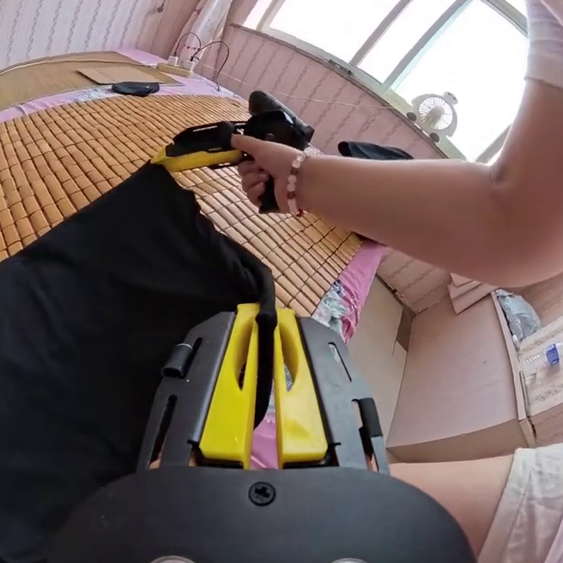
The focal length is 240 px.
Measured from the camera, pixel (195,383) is 7.3 cm away.
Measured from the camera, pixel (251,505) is 3.8 cm away.
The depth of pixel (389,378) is 126.3 cm.
